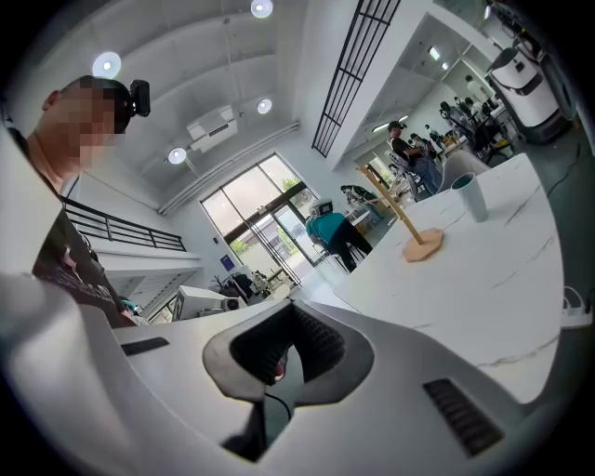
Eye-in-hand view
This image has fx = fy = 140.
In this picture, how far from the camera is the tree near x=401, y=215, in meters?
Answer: The depth is 0.394 m.
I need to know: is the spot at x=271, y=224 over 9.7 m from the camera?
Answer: No.
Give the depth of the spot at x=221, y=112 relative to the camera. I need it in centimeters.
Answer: That's 284.1 cm.
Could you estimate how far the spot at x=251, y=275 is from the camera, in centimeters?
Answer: Depth: 392.2 cm.
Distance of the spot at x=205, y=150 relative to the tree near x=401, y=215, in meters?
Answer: About 5.069 m.
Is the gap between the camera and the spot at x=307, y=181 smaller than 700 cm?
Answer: Yes.
